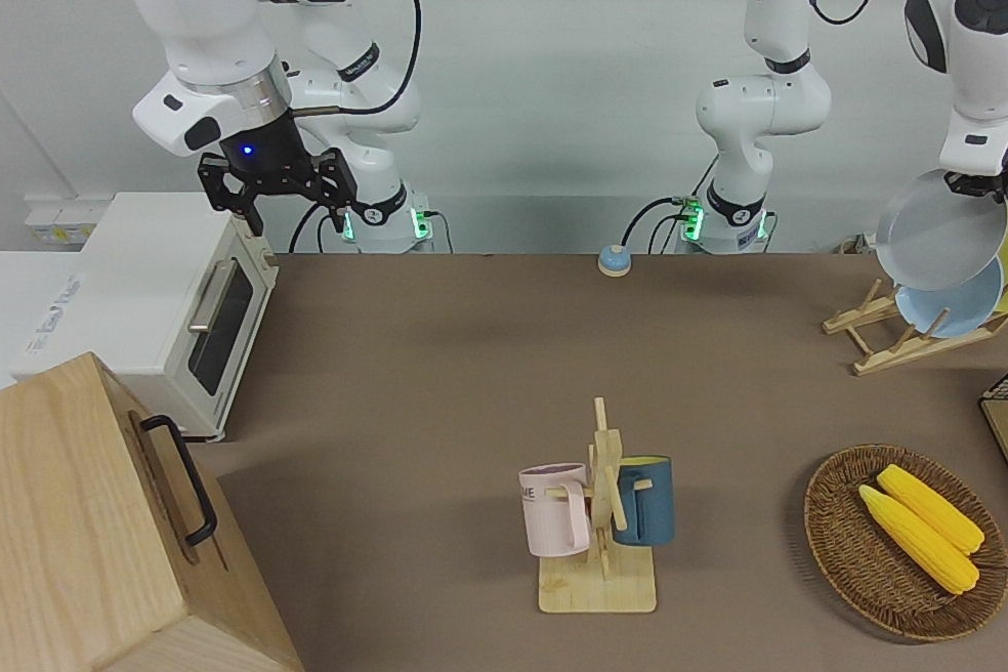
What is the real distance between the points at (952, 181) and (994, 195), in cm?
8.7
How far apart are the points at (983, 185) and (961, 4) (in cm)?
30.7
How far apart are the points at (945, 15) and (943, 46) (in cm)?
3.6
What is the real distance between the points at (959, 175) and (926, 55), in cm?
19.4
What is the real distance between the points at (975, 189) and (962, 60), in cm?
25.5
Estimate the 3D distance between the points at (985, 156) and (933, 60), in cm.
12.2
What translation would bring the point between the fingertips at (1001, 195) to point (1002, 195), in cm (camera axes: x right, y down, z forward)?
-1.0, 0.5, -1.7
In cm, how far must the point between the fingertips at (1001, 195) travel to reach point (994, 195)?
2.3
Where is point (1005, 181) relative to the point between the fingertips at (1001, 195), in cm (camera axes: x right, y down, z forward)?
-1.9, -0.8, -3.6
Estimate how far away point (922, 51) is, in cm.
71.1
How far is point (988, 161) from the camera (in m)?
0.708
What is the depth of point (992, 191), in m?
0.860
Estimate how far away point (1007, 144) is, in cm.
69.9
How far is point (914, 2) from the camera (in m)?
0.697
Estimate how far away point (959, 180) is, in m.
0.832
